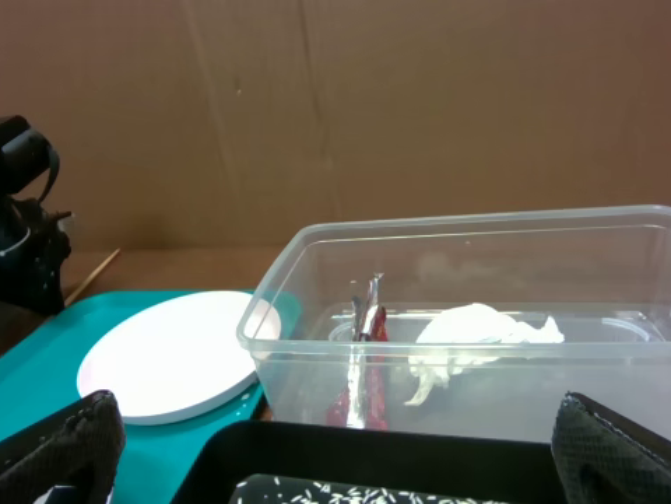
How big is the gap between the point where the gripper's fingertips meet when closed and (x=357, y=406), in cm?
21.0

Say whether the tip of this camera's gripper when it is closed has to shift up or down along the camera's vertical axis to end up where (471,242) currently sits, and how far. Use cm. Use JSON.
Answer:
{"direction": "up", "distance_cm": 4.3}

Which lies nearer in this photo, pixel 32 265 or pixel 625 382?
pixel 625 382

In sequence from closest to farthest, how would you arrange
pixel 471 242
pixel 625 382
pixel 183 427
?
pixel 625 382, pixel 183 427, pixel 471 242

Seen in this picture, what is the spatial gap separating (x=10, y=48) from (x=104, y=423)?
75.7 cm

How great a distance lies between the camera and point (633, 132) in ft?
1.693

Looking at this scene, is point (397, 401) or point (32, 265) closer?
point (397, 401)

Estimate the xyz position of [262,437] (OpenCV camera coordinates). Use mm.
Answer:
(-47, 120, 293)

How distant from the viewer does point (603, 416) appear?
80 mm

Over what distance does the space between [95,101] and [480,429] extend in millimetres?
650

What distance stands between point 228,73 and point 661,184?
21.65 inches

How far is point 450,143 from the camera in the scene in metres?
0.566

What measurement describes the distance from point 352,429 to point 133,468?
171mm

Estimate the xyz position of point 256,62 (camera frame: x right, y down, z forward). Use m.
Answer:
(-0.099, -0.239, 0.570)

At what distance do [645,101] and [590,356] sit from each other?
0.403m

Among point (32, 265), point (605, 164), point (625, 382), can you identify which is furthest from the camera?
point (605, 164)

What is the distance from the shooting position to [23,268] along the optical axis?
48.5 centimetres

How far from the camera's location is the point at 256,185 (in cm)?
64.9

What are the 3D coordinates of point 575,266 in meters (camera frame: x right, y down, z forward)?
(0.210, 0.013, 0.395)

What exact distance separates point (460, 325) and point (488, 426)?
0.353 feet

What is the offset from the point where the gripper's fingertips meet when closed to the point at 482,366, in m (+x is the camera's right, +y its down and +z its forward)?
(0.084, 0.030, 0.162)

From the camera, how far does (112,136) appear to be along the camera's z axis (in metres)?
0.663

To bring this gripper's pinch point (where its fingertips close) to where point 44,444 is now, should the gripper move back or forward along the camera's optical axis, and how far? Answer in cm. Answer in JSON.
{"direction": "back", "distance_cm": 2.3}

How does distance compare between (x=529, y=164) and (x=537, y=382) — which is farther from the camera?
(x=529, y=164)

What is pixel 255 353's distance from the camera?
0.285 metres

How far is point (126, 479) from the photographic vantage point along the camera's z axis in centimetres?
31.9

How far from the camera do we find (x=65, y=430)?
0.251 feet
